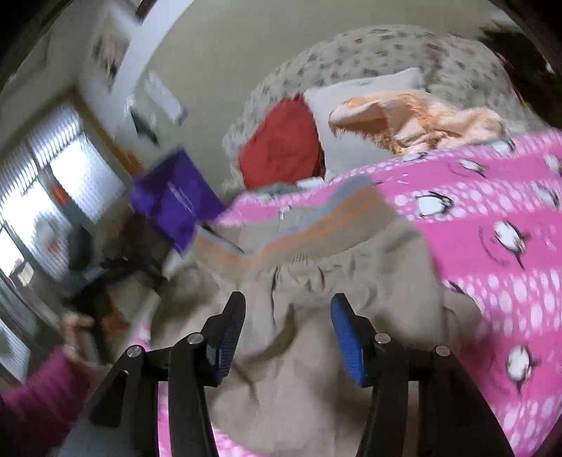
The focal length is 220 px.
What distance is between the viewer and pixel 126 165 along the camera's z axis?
1.98 metres

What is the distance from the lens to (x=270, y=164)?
2.483ft

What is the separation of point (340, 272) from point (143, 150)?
7.879 ft

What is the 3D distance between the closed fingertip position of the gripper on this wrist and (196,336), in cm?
6.5

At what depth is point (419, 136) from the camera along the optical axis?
1.298 feet

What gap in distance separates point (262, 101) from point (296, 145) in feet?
1.00

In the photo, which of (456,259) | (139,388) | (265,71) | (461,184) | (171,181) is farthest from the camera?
(265,71)

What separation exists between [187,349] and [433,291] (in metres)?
0.18

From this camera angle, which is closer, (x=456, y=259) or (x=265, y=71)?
(x=456, y=259)

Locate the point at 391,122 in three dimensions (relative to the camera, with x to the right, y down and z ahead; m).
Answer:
(0.250, -0.279, 0.409)

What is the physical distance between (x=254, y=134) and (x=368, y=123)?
18.00 inches

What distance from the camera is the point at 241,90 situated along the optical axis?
3.318ft

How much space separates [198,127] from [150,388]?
1674 millimetres

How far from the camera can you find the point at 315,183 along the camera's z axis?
27.26 inches

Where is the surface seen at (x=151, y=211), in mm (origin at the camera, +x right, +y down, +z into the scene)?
(-469, -103, 651)

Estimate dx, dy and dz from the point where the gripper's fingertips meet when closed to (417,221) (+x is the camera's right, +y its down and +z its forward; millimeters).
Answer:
(163, -60, 101)

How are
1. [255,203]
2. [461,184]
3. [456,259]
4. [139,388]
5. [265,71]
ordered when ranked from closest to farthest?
[139,388]
[456,259]
[461,184]
[255,203]
[265,71]

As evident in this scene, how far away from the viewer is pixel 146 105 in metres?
1.29

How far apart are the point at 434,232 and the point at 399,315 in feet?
0.40

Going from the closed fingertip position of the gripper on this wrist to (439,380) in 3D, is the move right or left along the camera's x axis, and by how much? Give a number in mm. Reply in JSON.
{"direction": "right", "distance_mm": 52}

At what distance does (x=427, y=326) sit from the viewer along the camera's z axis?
13.0 centimetres

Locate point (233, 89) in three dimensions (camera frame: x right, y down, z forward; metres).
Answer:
(-0.299, -0.888, 1.019)

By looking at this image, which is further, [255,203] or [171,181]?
[171,181]

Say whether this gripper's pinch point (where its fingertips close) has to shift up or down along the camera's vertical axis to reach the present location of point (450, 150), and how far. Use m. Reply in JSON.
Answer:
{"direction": "up", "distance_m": 0.193}

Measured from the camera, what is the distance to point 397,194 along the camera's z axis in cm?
28.1

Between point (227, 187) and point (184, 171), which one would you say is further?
point (227, 187)

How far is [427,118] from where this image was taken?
1.186 ft
